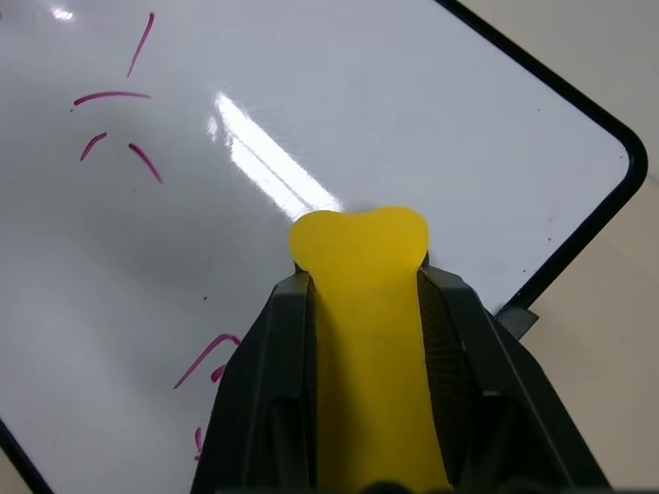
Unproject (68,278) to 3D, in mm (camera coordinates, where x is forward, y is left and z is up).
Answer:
(130, 83, -10)

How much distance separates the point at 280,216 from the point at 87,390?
0.080m

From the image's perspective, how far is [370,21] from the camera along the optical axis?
136 millimetres

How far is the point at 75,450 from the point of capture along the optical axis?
119 mm

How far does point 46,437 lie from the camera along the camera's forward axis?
120mm

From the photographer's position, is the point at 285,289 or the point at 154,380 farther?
the point at 154,380

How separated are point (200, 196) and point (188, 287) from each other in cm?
3.0

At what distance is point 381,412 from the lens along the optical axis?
8.7 centimetres

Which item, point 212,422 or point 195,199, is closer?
point 212,422

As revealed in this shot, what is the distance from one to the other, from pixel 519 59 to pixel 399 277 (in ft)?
0.277

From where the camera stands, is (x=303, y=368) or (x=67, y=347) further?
(x=67, y=347)

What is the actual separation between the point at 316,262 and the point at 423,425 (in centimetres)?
4.3

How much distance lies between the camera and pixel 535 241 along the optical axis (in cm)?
11.4

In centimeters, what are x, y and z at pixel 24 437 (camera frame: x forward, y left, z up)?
(12.1, 9.0, -5.7)

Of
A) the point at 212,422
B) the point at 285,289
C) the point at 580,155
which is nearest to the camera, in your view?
the point at 212,422

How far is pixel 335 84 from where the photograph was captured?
0.440 feet

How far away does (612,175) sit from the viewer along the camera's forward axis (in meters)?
0.114

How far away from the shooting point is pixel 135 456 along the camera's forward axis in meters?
0.118

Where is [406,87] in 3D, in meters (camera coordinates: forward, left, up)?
(0.131, -0.027, 0.051)

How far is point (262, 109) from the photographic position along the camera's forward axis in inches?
5.31

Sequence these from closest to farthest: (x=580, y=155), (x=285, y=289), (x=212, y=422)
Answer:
(x=212, y=422) → (x=285, y=289) → (x=580, y=155)

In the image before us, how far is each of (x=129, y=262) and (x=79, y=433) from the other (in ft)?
0.173

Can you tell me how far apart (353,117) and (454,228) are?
0.159ft
